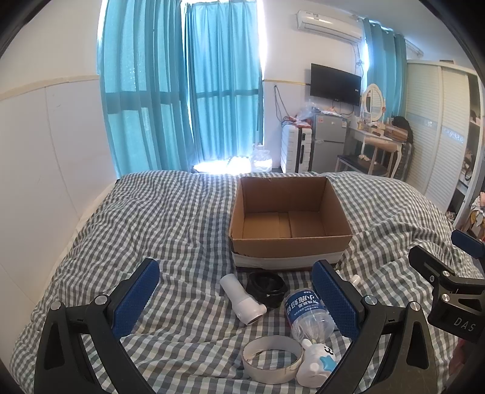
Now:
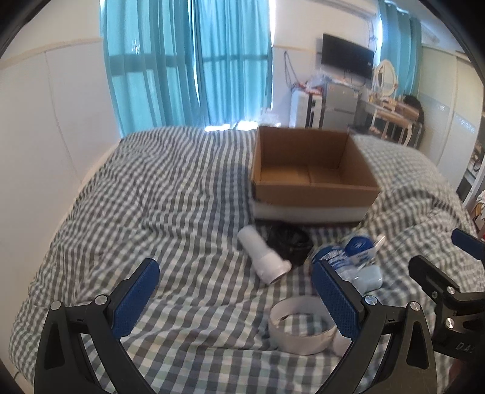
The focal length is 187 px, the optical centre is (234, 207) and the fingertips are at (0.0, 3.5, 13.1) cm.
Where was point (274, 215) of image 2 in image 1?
[253, 264]
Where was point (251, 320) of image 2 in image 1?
[228, 355]
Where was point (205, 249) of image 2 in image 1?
[190, 294]
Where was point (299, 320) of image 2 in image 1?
[271, 355]
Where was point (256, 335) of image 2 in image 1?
[232, 366]
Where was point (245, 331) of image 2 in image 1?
[221, 363]
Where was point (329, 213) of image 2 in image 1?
[305, 260]
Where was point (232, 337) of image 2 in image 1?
[210, 368]
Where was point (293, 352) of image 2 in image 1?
[261, 382]
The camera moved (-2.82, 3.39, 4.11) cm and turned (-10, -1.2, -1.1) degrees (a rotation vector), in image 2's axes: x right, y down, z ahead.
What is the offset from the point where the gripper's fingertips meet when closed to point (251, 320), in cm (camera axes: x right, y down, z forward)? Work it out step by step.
Match in image 1: (228, 355)
Lens distortion: too large to triangulate
Estimated depth ≈ 19.9 cm
Right of the camera ≈ 2.0 cm
Down from the camera ≈ 13.9 cm
From the fingertips = (right, down, depth) - fingertips = (2.0, 13.9, 19.9) - (0.0, 3.5, 13.1) = (2.0, 10.4, 6.8) cm
Would the fingertips close on that exact spot? no
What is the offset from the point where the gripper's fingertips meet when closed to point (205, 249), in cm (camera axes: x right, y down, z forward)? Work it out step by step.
Match in image 1: (190, 294)
Lens distortion: too large to triangulate
Estimated depth ≈ 28.6 cm
Right of the camera ≈ -4.7 cm
Down from the camera ≈ 6.6 cm
From the fingertips = (right, down, depth) - fingertips = (-4.7, 6.6, 28.6) - (0.0, 3.5, 13.1) = (-4.7, 3.1, 15.5) cm
Would the fingertips close on that exact spot? no
